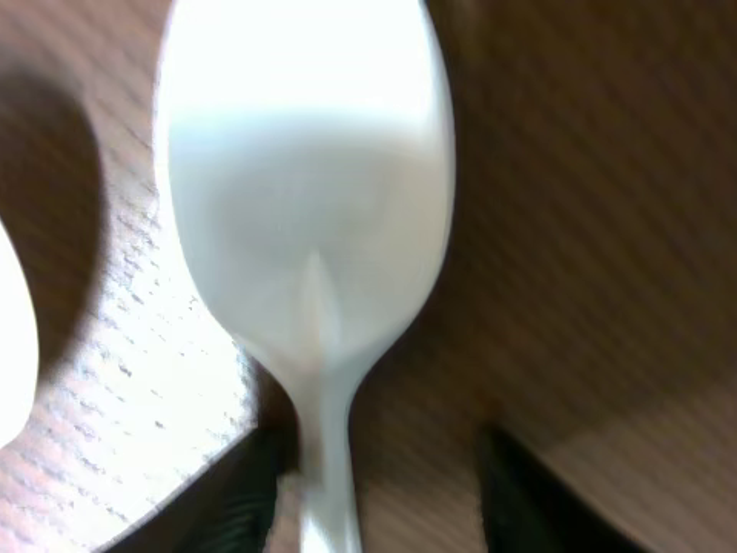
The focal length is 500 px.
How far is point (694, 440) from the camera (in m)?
0.095
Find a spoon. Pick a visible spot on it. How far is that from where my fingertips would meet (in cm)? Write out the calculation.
Where the fingertips would meet: pixel (367, 453), depth ≈ 9.5 cm
Spoon: pixel (304, 132), depth ≈ 6.6 cm
Forward = object depth − fingertip depth = 6.6 − 9.5 = -2.9 cm
Right of the fingertips ≈ -0.8 cm
Down from the fingertips ≈ -5.3 cm
Total distance = √(forward² + right² + down²) = √((-2.9)² + (-0.8)² + (-5.3)²) = 6.1 cm
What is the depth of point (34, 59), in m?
0.068
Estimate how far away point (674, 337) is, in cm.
8.6
